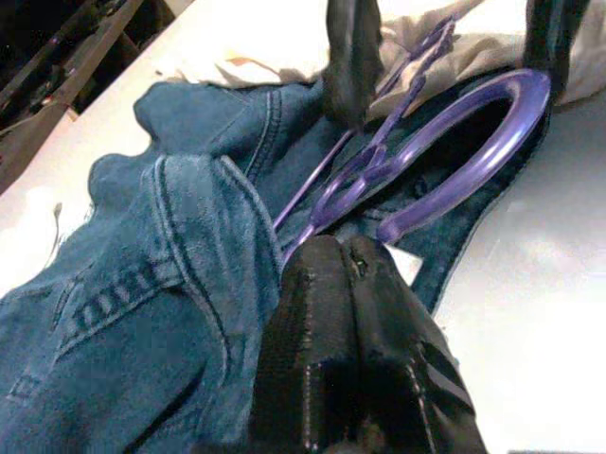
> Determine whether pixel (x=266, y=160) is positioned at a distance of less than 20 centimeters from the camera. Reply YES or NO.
NO.
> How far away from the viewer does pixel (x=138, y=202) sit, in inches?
Somewhere near 5.4 inches.
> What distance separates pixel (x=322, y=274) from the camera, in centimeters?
The camera is 7.3 centimeters from pixel (x=322, y=274).
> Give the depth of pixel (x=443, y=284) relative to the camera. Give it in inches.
Somewhere near 6.4 inches.
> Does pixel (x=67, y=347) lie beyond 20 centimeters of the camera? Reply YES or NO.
NO.
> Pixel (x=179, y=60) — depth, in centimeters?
Around 50.1 centimeters.
